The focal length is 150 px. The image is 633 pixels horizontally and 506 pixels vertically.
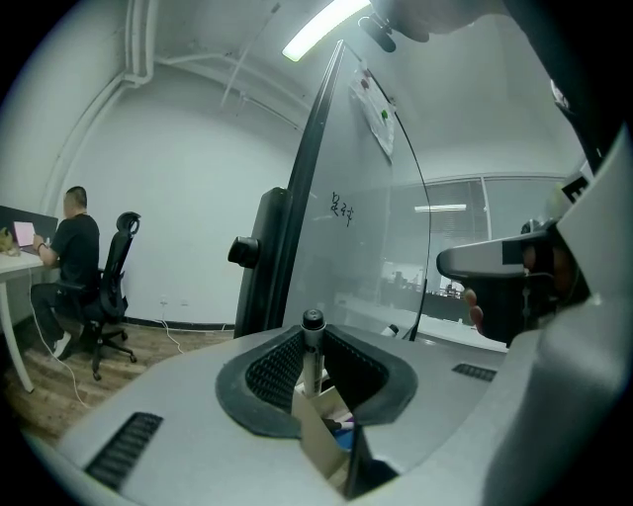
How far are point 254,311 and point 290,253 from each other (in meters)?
0.06

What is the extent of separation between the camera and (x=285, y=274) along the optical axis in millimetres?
127

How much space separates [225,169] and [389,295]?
2.21 metres

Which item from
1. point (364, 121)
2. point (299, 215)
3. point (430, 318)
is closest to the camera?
point (299, 215)

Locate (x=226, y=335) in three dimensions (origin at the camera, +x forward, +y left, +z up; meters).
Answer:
(1.693, 1.177, -1.113)

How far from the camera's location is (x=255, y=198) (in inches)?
76.51

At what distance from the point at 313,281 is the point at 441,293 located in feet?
5.62

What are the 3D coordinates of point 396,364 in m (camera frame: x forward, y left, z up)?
(0.051, -0.035, -0.048)

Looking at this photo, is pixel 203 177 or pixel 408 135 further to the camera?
pixel 408 135

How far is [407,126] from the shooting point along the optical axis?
169.3cm

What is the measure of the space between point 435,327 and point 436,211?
1.23 m

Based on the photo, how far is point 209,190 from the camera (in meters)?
1.53

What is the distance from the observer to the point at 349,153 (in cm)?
19.2

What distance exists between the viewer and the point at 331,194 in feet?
0.56

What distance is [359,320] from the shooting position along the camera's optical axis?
244 millimetres

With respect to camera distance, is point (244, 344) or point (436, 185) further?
point (436, 185)

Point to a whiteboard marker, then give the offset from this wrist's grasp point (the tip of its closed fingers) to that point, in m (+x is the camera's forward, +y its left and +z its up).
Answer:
(312, 347), offset (-0.012, 0.010, -0.015)

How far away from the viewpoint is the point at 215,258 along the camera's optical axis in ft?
5.49
